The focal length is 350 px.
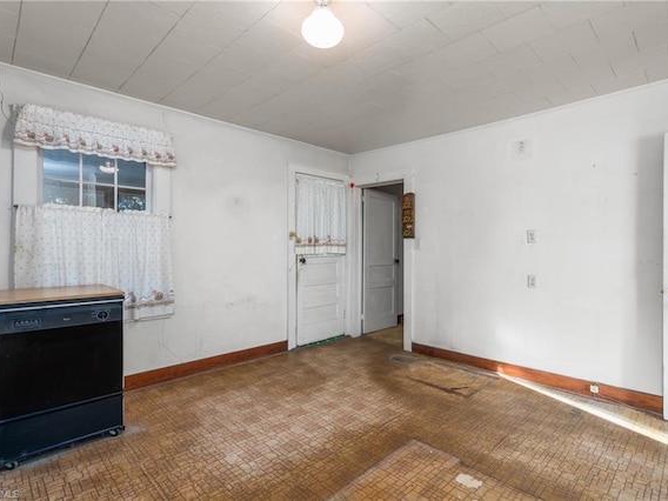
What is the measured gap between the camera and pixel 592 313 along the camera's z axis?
3.01 metres

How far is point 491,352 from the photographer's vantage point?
3678 millimetres

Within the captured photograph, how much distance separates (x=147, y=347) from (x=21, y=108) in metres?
2.13

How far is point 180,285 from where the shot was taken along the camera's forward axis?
11.6 feet

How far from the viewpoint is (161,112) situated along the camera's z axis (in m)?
3.41

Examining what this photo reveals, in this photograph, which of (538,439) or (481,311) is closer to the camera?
(538,439)

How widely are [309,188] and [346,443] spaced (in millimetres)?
3143

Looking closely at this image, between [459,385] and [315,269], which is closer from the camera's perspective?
[459,385]

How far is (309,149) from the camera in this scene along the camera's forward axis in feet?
15.3

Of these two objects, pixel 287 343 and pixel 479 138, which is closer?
pixel 479 138

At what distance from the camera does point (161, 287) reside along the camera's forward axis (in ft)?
11.0

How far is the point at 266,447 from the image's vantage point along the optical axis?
2329 millimetres

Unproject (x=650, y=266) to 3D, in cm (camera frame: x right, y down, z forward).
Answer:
(255, 13, 274)

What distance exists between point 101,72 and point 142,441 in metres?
2.70

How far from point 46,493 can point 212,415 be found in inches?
40.7

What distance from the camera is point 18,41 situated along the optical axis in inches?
92.8

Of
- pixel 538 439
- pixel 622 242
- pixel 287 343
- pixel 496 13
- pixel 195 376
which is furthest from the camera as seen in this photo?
pixel 287 343

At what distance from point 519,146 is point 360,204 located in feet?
7.52

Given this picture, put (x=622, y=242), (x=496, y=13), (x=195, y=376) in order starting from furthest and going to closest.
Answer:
(x=195, y=376) > (x=622, y=242) > (x=496, y=13)

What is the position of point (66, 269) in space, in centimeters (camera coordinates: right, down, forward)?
(-211, 16, 286)

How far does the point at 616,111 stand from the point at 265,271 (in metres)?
3.74

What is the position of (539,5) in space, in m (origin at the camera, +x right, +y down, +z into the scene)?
(1.10, -1.31, 1.85)

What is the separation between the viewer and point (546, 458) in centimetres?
216
